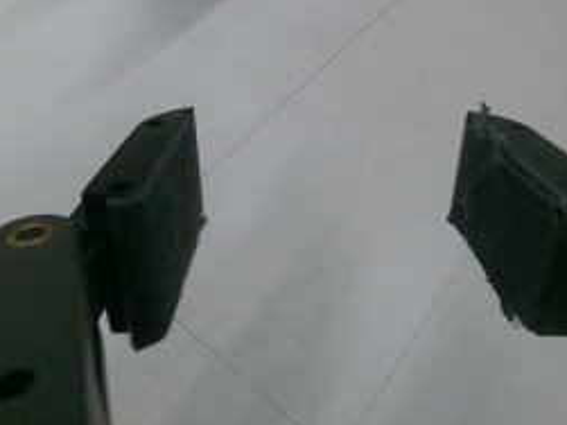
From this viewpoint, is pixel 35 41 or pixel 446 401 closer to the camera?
pixel 446 401

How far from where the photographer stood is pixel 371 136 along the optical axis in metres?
0.194

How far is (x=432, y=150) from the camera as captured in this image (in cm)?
19.3

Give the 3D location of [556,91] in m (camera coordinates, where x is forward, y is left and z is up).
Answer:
(0.212, -0.122, 0.054)

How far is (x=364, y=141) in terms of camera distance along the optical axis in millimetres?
193

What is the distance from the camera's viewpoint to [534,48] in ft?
0.735

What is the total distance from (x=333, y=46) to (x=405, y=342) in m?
0.131

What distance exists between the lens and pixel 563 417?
14.9 centimetres

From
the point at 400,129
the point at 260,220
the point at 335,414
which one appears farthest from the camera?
the point at 400,129

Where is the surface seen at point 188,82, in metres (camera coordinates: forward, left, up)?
(0.202, 0.039, 0.054)

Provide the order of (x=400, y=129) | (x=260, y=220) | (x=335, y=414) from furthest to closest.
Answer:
(x=400, y=129), (x=260, y=220), (x=335, y=414)

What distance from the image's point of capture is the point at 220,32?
8.51 inches

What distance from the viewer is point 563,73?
217 millimetres

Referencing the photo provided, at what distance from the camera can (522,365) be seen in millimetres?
156

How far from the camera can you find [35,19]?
214 millimetres

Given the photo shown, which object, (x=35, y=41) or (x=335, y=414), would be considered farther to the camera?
(x=35, y=41)

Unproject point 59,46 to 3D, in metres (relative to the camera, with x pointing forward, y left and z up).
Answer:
(0.207, 0.095, 0.071)

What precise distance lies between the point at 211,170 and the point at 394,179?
0.069 metres

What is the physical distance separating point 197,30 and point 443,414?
0.588 feet

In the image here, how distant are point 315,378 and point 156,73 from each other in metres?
0.135

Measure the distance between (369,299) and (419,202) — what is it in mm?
43

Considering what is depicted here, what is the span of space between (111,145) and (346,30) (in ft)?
0.381

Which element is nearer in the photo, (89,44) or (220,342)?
(220,342)
